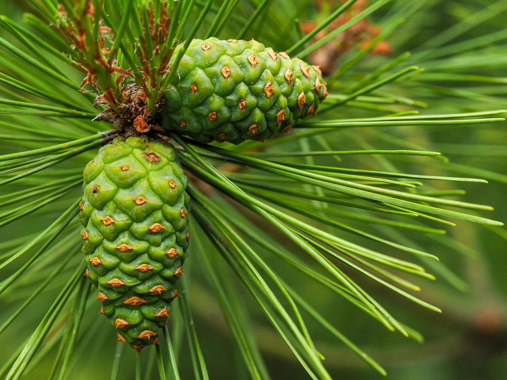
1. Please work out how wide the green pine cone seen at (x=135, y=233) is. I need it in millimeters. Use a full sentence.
The green pine cone seen at (x=135, y=233) measures 26 mm across.
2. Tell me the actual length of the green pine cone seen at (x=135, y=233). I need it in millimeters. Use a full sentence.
The longest measurement of the green pine cone seen at (x=135, y=233) is around 53 mm.
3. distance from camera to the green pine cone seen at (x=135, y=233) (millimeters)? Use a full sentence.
Looking through the camera, the green pine cone seen at (x=135, y=233) is about 183 mm away.
